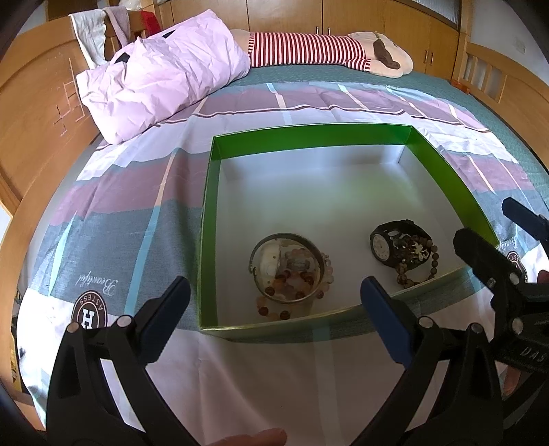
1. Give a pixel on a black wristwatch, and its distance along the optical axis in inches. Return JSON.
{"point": [388, 242], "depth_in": 7.0}
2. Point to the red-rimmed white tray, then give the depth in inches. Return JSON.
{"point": null, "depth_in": null}
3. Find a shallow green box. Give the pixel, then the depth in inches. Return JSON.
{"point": [208, 240], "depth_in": 6.1}
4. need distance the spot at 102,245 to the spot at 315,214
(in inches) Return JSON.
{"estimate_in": 11.7}
